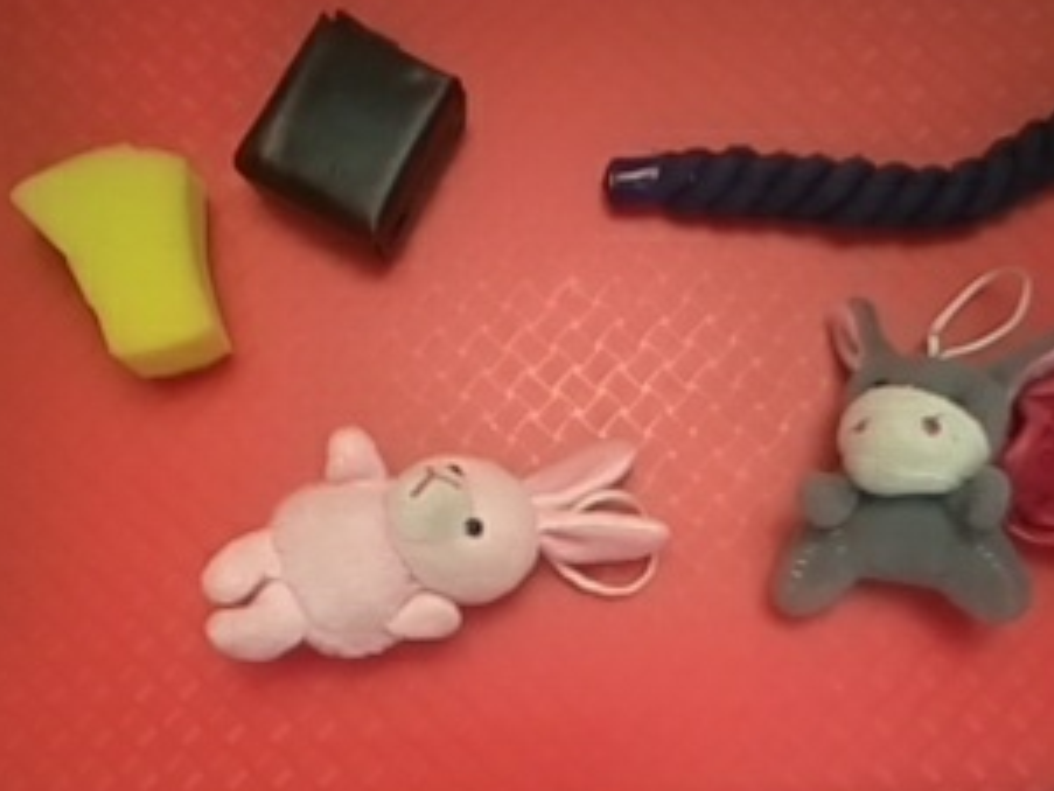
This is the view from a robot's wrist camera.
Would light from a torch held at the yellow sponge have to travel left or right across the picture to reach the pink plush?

right

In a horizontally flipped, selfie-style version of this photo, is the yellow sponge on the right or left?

right

